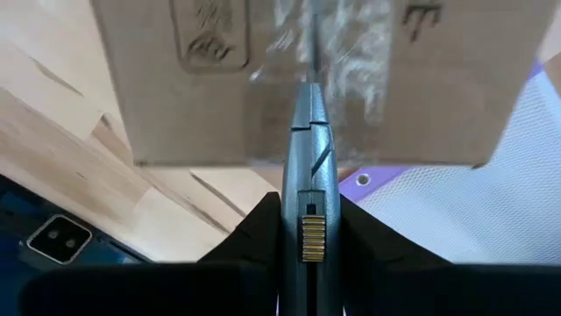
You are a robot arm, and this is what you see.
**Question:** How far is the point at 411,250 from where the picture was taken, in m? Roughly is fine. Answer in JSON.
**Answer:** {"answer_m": 0.06}

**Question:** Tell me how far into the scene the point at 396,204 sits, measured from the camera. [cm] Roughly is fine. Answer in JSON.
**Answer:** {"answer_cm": 29}

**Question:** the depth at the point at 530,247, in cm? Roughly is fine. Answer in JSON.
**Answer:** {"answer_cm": 31}

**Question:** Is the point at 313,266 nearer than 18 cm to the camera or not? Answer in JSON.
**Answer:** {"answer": true}

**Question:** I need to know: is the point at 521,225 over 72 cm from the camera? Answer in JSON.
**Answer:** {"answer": false}

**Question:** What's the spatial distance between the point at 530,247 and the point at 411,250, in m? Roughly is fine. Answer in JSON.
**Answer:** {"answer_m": 0.35}

